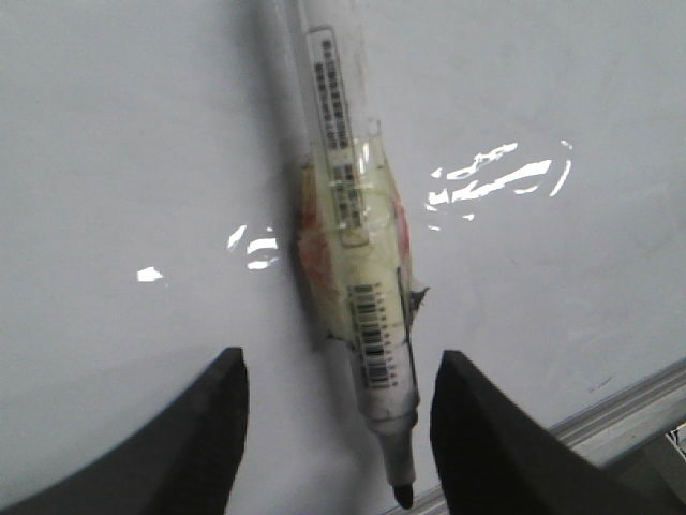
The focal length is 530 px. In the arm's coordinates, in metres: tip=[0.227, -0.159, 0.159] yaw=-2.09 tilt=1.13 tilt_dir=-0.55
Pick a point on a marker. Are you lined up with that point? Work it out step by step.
Marker: at (354, 240)
Going straight down, the gripper lands at: (324, 453)
Offset right in the picture ≈ 0.000 m
Offset up in the picture ≈ 0.023 m
Picture right, in the arm's axes = (cos(yaw), sin(yaw)) = (cos(-2.09), sin(-2.09)) = (-0.496, -0.868)
Picture up, in the arm's axes = (-sin(yaw), cos(yaw)) = (0.868, -0.496)
Move = offset right * picture right + offset up * picture up = 0.000 * (-0.496, -0.868) + 0.023 * (0.868, -0.496) = (0.020, -0.011) m
Target = tip + move = (0.227, -0.159) + (0.020, -0.011) = (0.247, -0.170) m
Length of the move = sqrt(0.020^2 + (-0.011)^2) = 0.023 m
Lined up (within 0.02 m)? 0.023 >= 0.02, so no
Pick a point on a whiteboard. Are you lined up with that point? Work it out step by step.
Whiteboard: at (532, 117)
Going straight down, the gripper lands at: (324, 453)
Offset right in the picture ≈ 0.056 m
Offset up in the picture ≈ 0.086 m
Picture right, in the arm's axes = (cos(yaw), sin(yaw)) = (cos(-2.09), sin(-2.09)) = (-0.496, -0.868)
Picture up, in the arm's axes = (-sin(yaw), cos(yaw)) = (0.868, -0.496)
Move = offset right * picture right + offset up * picture up = 0.056 * (-0.496, -0.868) + 0.086 * (0.868, -0.496) = (0.047, -0.091) m
Target = tip + move = (0.227, -0.159) + (0.047, -0.091) = (0.274, -0.250) m
Length of the move = sqrt(0.047^2 + (-0.091)^2) = 0.102 m
Lined up (within 0.02 m)? 0.102 >= 0.02, so no
